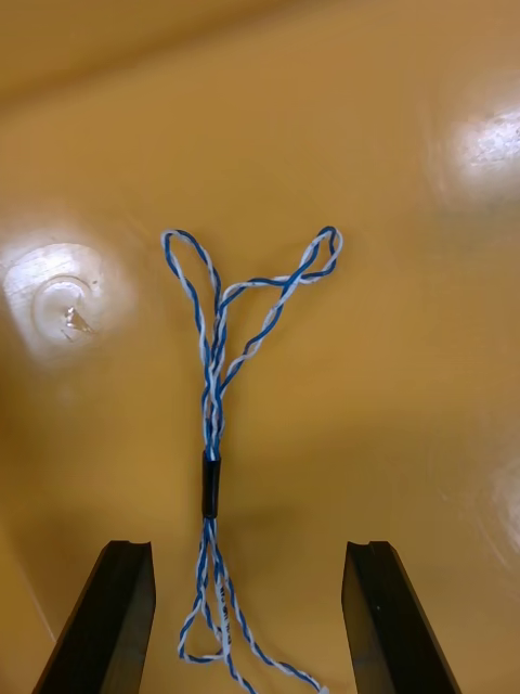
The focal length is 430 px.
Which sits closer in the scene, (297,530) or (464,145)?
(464,145)

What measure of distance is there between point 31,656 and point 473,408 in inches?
6.35

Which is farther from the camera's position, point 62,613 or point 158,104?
point 62,613

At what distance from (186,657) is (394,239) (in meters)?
0.150

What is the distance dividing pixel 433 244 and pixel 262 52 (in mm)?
67

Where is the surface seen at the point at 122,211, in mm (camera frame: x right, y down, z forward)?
(-35, -37, 116)

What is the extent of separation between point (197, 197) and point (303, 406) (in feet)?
0.216

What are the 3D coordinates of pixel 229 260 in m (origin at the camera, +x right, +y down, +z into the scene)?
(-0.006, -0.024, 0.118)

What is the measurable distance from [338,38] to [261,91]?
0.076 ft

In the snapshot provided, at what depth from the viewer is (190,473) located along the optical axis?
0.131 meters

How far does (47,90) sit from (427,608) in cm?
19.0

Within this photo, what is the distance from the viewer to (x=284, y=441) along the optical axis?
0.128m

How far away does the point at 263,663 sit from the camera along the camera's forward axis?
145 millimetres

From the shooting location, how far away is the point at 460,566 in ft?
0.446

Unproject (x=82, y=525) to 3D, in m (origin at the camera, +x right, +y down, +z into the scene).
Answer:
(-0.053, 0.057, 0.134)

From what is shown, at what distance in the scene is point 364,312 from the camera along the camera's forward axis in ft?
0.396

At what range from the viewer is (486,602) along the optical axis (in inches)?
5.45

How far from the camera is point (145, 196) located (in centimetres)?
11.5

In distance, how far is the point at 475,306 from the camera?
120 mm

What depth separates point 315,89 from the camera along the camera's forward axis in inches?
4.31

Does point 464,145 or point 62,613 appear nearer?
point 464,145
